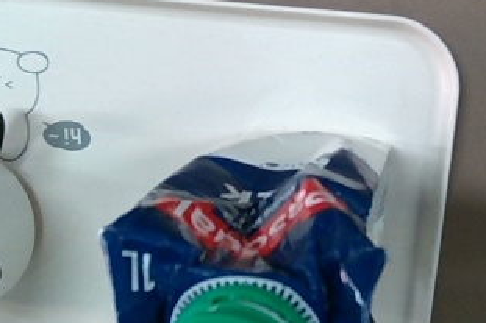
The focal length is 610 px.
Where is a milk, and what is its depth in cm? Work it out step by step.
Location: (244, 275)
Edge pixels: (117, 322), (369, 308)
Apparent size = sqrt((369 - 117)^2 + (322 - 308)^2) = 252 px
True size: about 4.6 cm
Distance = focal length * true size / apparent size = 610 * 4.6 / 252 = 11.1 cm
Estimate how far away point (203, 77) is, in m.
0.31
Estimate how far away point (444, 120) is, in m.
0.29
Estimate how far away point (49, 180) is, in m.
0.33
